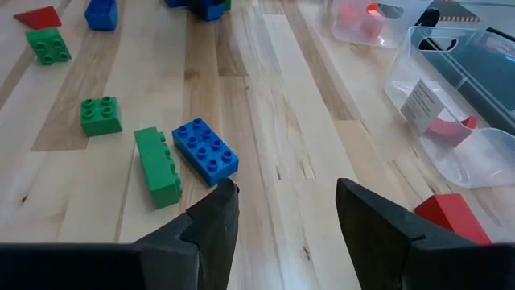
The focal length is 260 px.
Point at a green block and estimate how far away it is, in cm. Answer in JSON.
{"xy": [163, 181], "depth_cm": 20.2}
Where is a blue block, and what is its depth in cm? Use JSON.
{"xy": [213, 159], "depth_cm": 23.2}
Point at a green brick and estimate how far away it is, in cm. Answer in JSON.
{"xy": [100, 113], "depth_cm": 25.1}
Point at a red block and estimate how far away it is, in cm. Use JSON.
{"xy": [444, 209], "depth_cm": 22.2}
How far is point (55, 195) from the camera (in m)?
0.214
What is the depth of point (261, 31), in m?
0.432
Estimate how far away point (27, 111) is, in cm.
26.3
